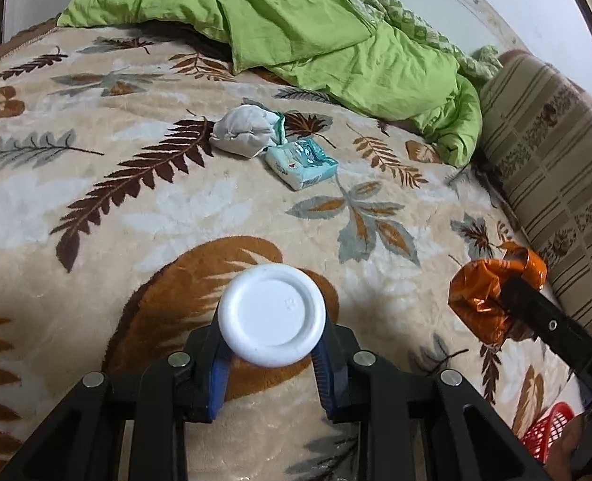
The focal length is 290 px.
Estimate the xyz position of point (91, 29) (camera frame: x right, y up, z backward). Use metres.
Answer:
(-0.409, 0.432, -0.359)

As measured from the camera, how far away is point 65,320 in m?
0.116

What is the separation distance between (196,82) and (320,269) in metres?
0.327

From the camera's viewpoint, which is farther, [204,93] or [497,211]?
[497,211]

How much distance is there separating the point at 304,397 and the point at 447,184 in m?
0.500

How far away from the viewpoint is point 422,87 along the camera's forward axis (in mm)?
569

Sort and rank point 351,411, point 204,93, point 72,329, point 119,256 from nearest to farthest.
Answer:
1. point 351,411
2. point 72,329
3. point 119,256
4. point 204,93

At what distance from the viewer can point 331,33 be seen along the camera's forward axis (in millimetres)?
479

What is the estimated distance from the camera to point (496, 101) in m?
0.592

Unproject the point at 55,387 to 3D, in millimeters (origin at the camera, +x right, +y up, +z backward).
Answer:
(-116, -75, -92)

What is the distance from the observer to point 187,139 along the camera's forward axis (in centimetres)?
26.6

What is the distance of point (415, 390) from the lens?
0.071 m

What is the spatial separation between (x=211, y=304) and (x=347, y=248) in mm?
142

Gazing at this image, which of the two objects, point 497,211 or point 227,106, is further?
point 497,211

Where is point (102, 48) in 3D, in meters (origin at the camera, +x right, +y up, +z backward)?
(-0.326, 0.330, -0.332)

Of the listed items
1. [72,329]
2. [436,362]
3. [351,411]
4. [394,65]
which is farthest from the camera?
[394,65]

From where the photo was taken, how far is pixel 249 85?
1.375 ft

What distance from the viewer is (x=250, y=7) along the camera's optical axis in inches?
15.33

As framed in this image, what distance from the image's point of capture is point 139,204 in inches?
7.57

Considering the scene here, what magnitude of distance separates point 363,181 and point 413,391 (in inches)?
12.72

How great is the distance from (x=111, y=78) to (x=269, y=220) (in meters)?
0.302

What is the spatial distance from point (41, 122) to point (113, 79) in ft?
0.447
